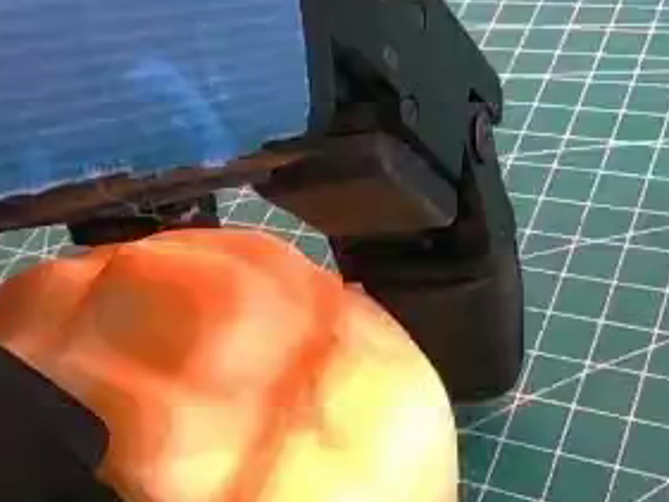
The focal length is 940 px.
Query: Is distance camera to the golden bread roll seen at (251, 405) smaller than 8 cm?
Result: no
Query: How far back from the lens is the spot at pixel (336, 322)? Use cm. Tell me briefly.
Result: From the viewpoint of this photo, the spot at pixel (336, 322) is 12.3 cm away.
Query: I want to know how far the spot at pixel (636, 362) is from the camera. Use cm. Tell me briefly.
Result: The range from the camera to the spot at pixel (636, 362) is 16.5 cm.
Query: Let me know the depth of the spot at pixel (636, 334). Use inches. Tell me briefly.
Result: The distance between the lens and the spot at pixel (636, 334) is 6.7 in.
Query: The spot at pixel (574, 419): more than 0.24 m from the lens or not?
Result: no
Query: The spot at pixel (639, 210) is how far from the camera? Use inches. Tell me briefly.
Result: The z-distance from the camera to the spot at pixel (639, 210) is 7.4 in.
